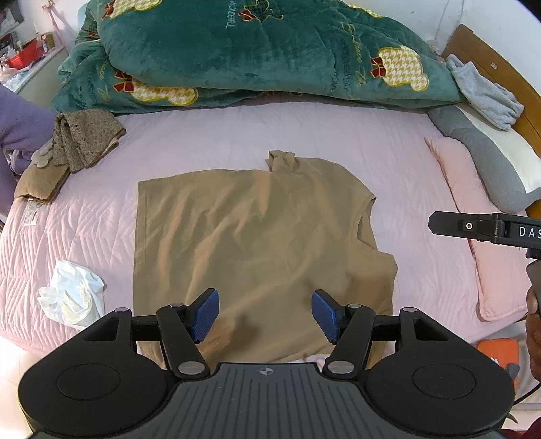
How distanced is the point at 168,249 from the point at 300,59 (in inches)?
26.38

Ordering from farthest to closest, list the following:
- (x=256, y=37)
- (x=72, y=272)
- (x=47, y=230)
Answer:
(x=256, y=37) → (x=47, y=230) → (x=72, y=272)

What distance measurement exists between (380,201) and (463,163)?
1.464ft

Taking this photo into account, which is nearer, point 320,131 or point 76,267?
point 76,267

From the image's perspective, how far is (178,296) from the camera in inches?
19.39

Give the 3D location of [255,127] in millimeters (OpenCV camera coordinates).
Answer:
(-36, -339, 735)

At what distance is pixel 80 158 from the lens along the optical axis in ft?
1.909

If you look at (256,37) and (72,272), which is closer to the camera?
(72,272)

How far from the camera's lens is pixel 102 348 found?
0.208 feet

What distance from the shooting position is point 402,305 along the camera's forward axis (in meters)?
0.538

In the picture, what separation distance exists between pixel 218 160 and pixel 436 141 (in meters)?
0.821

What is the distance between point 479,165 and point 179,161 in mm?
1023

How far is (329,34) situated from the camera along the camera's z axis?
63.6cm

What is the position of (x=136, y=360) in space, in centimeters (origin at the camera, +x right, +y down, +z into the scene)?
(-3.8, 3.6, 6.1)

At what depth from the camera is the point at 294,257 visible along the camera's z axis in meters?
0.549

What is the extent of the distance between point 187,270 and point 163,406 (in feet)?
1.620

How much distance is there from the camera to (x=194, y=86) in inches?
25.76

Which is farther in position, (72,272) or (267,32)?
(267,32)

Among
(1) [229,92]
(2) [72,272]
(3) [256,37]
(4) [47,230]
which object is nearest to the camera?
(2) [72,272]

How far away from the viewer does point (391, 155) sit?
2.483 ft

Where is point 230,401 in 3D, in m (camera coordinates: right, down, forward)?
(-0.009, 0.038, 0.051)

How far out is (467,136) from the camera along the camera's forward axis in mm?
732

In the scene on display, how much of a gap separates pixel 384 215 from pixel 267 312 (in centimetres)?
40.7
